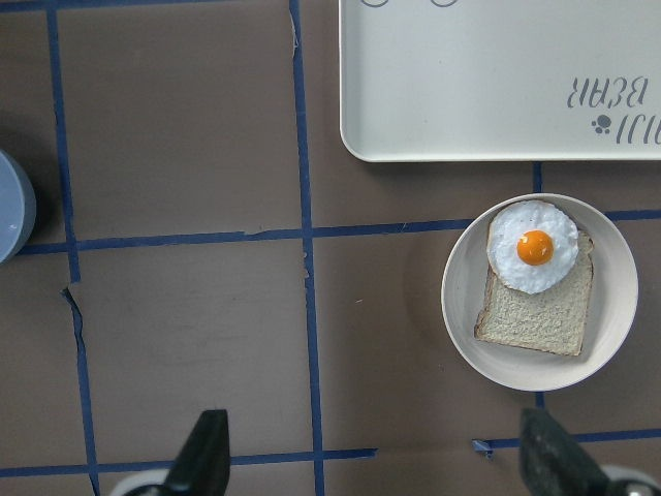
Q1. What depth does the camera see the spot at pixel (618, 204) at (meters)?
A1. 0.498m.

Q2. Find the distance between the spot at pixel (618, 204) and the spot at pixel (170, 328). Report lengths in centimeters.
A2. 48.5cm.

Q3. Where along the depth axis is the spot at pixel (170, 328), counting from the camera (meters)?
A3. 0.500m.

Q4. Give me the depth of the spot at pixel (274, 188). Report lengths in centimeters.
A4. 49.0cm.

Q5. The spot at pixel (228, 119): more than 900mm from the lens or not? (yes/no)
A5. No.

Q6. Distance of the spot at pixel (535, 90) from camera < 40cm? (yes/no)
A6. No.

